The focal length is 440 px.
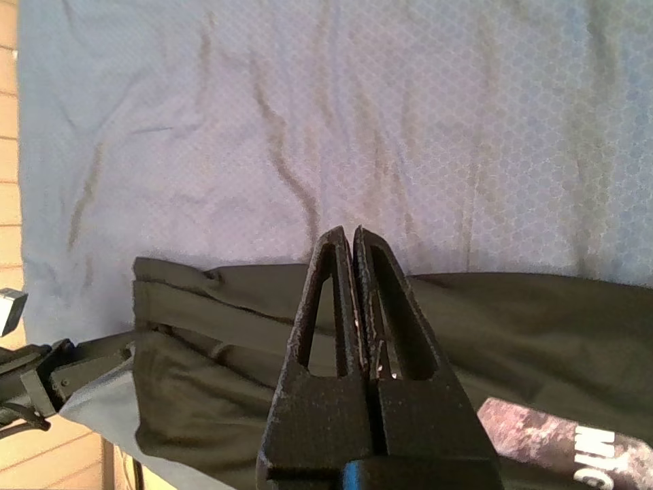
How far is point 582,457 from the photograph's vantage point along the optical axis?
0.266m

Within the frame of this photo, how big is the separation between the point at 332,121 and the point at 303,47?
7.2cm

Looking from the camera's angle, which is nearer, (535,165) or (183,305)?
(535,165)

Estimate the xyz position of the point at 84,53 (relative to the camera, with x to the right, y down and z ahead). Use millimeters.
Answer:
(-303, -239, 538)

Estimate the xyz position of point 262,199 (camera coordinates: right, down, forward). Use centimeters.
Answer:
(-5.8, -4.1, 39.5)

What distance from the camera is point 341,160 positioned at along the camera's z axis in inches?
13.87

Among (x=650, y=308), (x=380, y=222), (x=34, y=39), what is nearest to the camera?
(x=650, y=308)

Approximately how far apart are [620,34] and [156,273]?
1.422 feet

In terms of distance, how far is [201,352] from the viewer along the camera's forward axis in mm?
434

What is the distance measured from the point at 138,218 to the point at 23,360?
0.178 meters

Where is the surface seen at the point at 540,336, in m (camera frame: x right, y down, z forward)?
(0.130, 0.056, 0.272)

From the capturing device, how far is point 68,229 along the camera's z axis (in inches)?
22.11

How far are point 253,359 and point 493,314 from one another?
21.0 centimetres

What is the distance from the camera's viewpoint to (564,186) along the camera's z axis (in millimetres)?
269

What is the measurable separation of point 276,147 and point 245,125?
1.70 inches

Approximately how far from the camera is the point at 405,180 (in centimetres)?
32.5

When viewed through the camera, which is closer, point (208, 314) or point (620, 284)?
point (620, 284)

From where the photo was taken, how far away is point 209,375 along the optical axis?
0.410 m

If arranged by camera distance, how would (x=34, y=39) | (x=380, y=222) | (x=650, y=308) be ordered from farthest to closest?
(x=34, y=39) → (x=380, y=222) → (x=650, y=308)

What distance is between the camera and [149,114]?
0.474m

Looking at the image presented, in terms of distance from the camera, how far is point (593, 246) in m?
0.261

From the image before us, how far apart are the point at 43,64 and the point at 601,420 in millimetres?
733

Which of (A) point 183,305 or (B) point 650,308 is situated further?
(A) point 183,305
